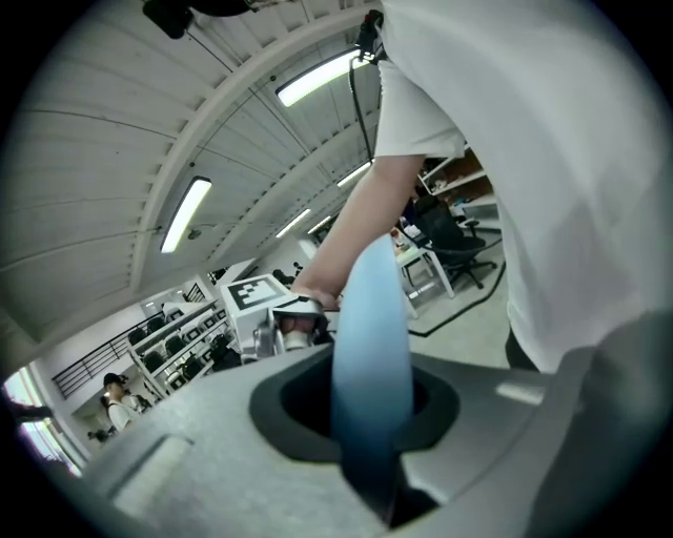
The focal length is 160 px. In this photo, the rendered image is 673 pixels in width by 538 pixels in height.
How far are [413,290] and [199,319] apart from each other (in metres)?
3.850

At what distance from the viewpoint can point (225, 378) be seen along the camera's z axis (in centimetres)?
4.5

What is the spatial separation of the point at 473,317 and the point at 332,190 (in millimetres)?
4899

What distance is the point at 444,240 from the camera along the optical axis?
5.864ft

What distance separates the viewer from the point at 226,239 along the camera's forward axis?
322.3 centimetres

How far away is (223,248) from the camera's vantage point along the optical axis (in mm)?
3294

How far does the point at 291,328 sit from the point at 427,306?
2235 millimetres

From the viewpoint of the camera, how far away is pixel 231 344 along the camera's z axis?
2.354m

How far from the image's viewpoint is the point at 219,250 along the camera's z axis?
3.303 m

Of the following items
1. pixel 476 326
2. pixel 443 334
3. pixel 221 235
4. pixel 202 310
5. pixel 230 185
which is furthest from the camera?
pixel 221 235

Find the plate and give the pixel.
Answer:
[369,336]

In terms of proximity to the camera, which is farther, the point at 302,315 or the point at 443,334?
the point at 443,334

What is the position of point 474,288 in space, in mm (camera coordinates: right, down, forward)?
(1576, 261, 1604)

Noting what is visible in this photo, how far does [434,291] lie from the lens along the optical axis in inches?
84.27

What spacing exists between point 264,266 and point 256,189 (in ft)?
10.051

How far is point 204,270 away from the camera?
315.1 cm

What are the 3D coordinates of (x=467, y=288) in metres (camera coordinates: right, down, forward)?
(1.546, 0.272, 1.705)

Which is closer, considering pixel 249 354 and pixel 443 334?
pixel 249 354
